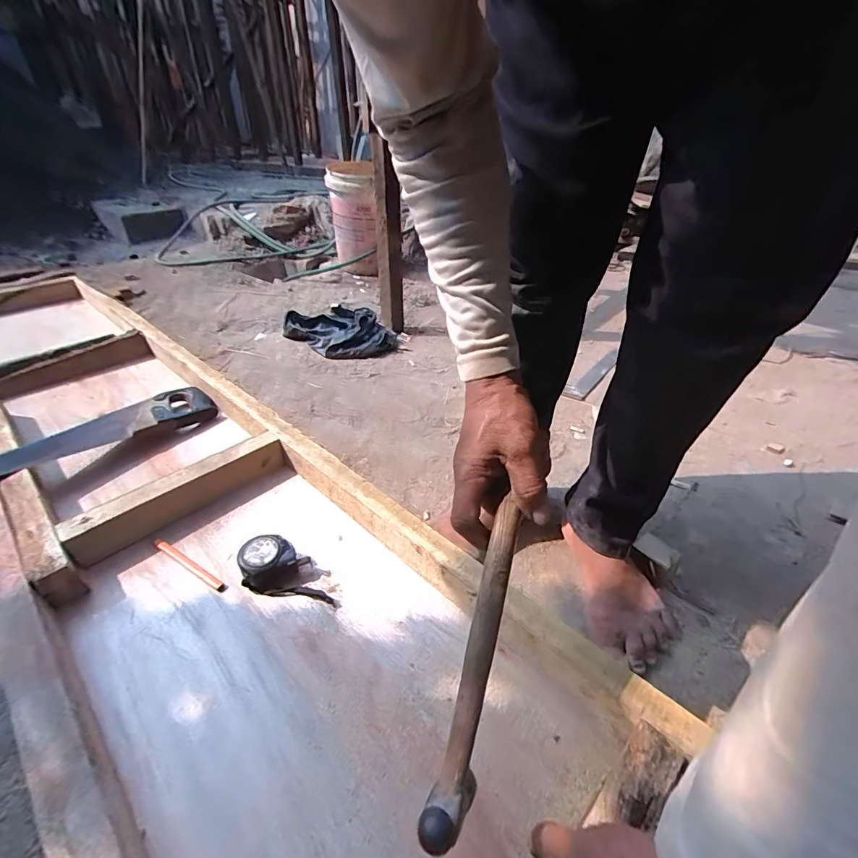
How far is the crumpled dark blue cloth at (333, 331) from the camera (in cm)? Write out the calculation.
Edges: (283, 333), (395, 334)
True span: about 33.1 cm
Span in the image = sqrt((395 - 283)^2 + (334 - 333)^2) = 112 px
Focal length: about 420 px
Depth = focal length * true span / span in the image = 420 * 33.1 / 112 = 124.1 cm
